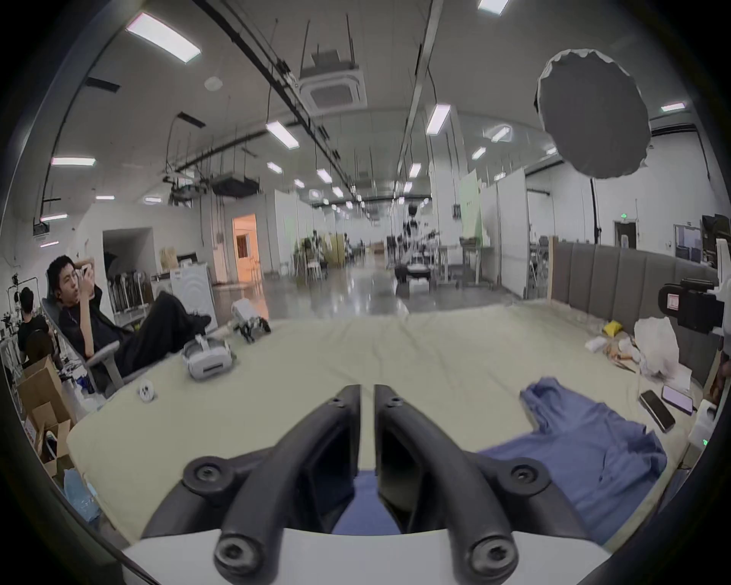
Query: Which one is closer to the lens, the spot at pixel 418,147 or the spot at pixel 462,293, in this image?
Result: the spot at pixel 462,293
Query: What's the range from the camera to the spot at pixel 190,197? Roughly is fine.
Result: 5.3 metres
Query: Which one is deeper in the image, the spot at pixel 241,250 or the spot at pixel 223,192?
Result: the spot at pixel 241,250
Query: Would you say the spot at pixel 188,206 lies more than 9 metres from where the camera is? Answer yes or no.
Result: no
Query: Could you tell me how far apart the spot at pixel 418,147 and the spot at pixel 223,192 really are? Roughly is fine.
Result: 6.5 metres
